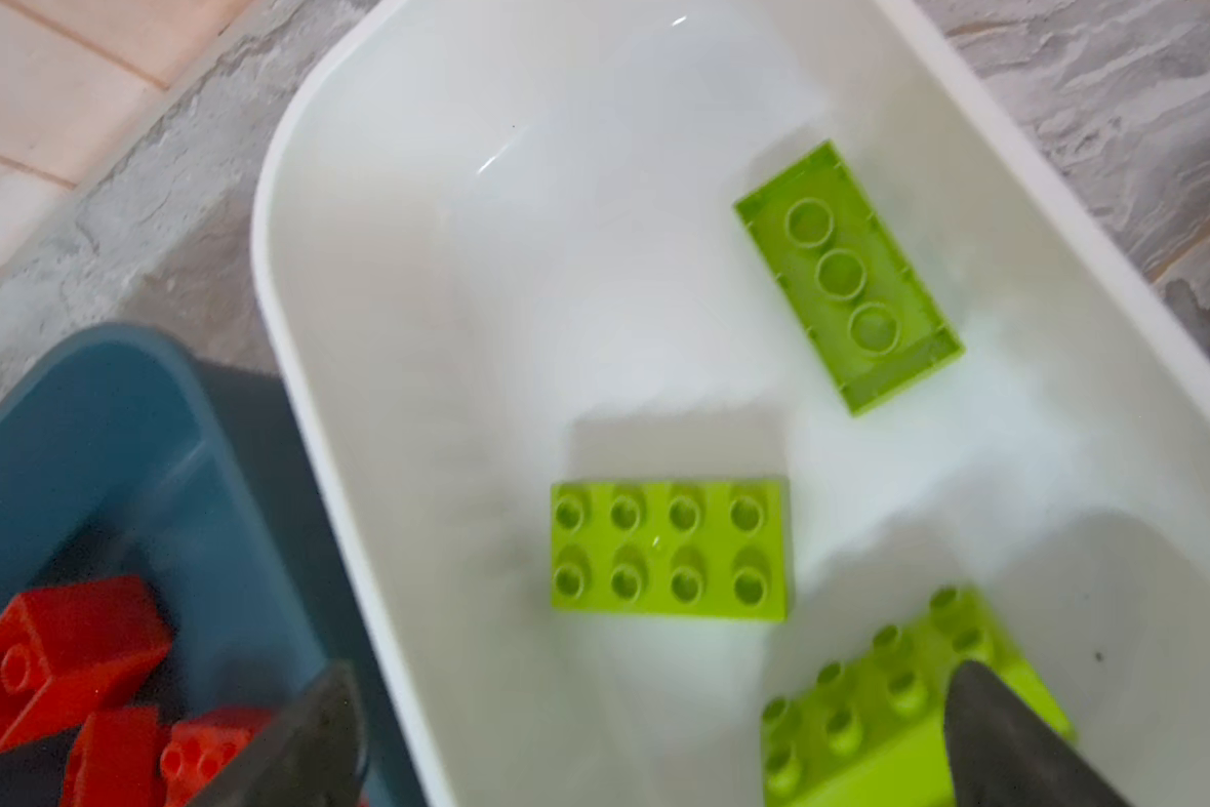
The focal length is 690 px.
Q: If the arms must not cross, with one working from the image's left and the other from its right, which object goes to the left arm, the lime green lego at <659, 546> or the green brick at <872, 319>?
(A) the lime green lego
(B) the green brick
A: A
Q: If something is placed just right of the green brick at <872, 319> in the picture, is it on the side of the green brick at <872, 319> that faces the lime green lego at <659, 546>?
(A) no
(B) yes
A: A
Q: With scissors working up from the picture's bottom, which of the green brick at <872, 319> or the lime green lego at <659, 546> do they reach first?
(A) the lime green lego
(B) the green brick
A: A
